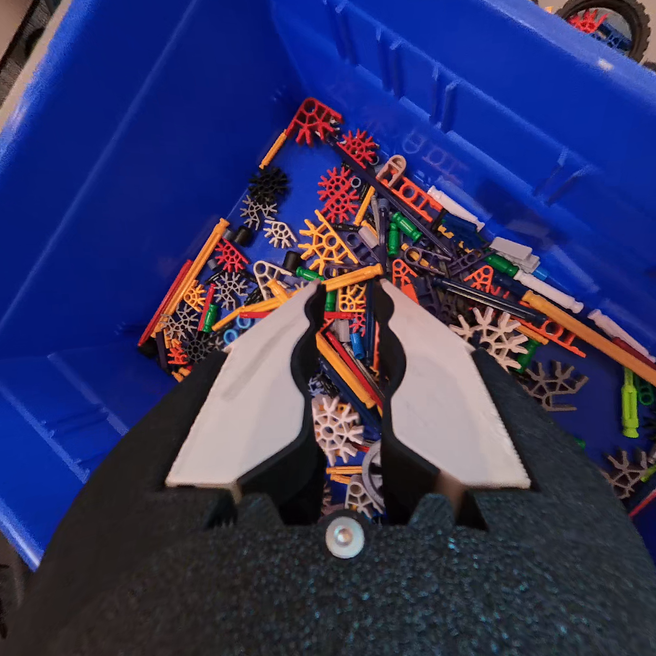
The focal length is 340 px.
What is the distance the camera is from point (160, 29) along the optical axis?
0.121m

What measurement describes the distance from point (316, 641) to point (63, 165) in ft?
0.532

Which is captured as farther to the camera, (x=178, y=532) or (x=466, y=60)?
(x=466, y=60)

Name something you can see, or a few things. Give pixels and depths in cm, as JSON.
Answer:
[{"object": "blue bin", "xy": [131, 101], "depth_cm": 13.1}]

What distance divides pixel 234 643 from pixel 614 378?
0.186 m

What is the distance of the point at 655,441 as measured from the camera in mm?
147

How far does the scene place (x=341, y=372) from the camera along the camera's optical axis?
180 mm

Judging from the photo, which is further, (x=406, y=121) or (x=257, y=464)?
(x=406, y=121)

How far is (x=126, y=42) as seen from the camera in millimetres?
117

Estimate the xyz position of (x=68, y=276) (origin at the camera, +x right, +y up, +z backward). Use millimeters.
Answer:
(-116, 24, -161)

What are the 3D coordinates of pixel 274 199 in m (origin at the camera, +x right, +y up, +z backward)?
(-0.029, 0.073, -0.194)

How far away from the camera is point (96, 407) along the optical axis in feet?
0.572

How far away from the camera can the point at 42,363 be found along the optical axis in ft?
0.579

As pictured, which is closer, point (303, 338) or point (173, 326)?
point (303, 338)

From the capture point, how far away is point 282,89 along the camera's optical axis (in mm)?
171

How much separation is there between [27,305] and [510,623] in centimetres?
19.7

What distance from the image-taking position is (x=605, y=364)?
0.504 feet

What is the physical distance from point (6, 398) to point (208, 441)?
0.137 metres
